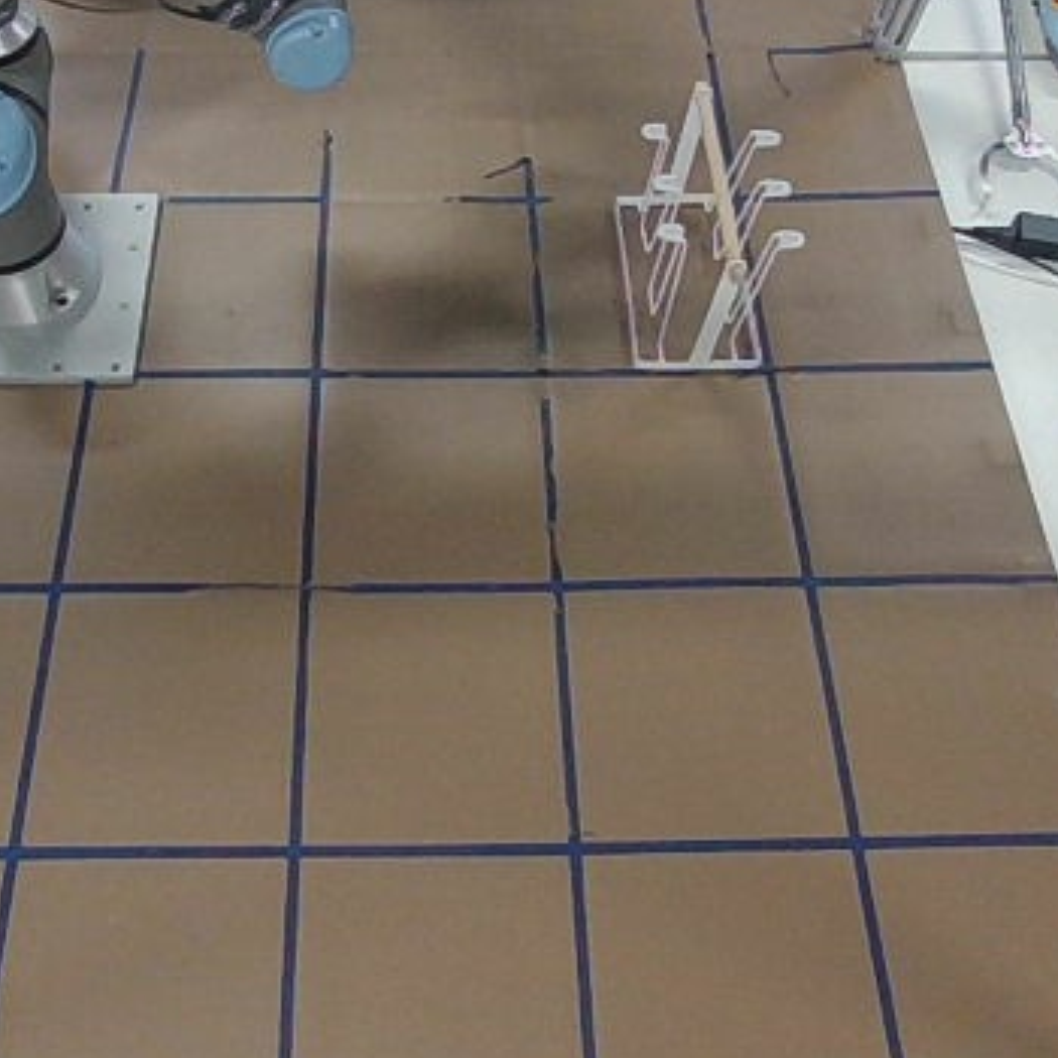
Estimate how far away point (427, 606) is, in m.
1.05
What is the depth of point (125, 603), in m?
1.06
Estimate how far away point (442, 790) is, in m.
0.97
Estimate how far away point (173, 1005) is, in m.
0.89
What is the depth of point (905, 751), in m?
0.98
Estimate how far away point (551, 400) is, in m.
1.16
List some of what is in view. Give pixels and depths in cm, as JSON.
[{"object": "white cup drying rack", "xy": [720, 267], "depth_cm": 102.5}, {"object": "reacher grabber tool", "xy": [1023, 146], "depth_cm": 141.1}]
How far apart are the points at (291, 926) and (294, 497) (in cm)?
39.1
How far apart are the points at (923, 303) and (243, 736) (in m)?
0.85
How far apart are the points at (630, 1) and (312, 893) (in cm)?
114.5
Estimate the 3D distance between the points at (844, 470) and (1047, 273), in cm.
45.0
